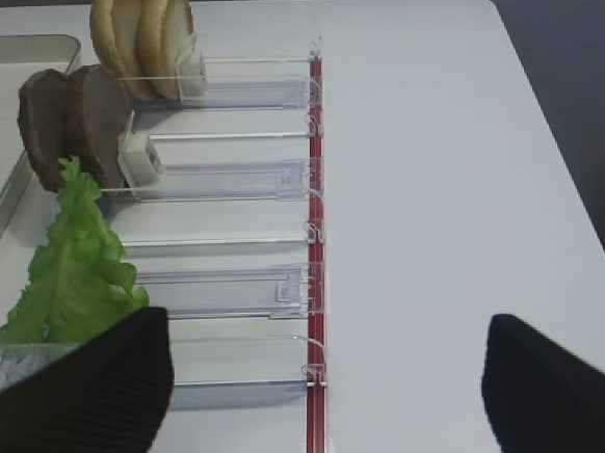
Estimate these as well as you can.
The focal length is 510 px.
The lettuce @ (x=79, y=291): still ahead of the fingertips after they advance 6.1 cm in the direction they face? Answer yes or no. Yes.
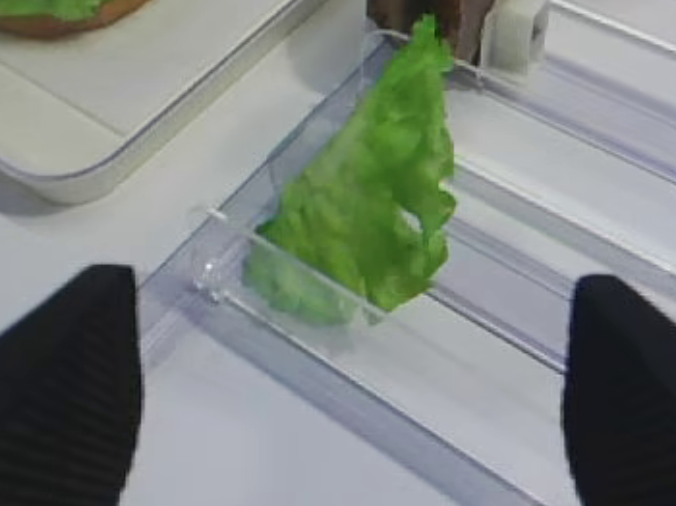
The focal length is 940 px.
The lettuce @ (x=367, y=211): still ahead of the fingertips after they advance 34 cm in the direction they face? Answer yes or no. No.
